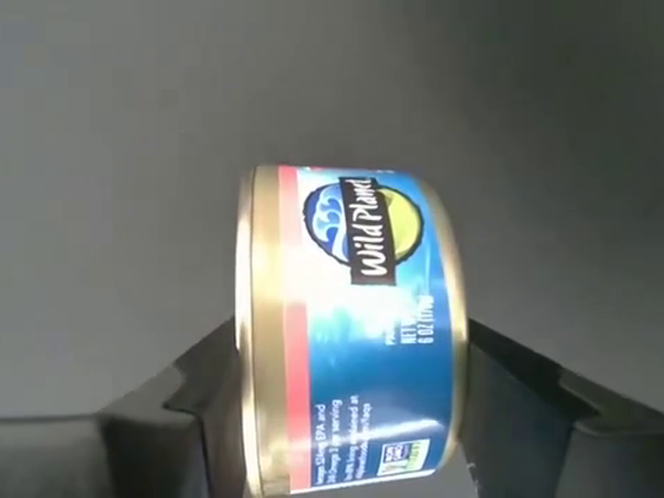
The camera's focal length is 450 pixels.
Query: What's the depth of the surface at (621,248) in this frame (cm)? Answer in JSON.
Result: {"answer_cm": 19.8}
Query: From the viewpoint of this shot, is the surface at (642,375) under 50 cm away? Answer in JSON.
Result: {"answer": true}
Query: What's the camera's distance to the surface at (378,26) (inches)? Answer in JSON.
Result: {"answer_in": 7.1}
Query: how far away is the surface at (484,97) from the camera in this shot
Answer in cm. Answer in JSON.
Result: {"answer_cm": 18.5}
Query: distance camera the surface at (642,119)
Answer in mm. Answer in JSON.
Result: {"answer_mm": 188}
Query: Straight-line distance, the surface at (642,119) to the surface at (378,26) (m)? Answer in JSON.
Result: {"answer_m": 0.115}
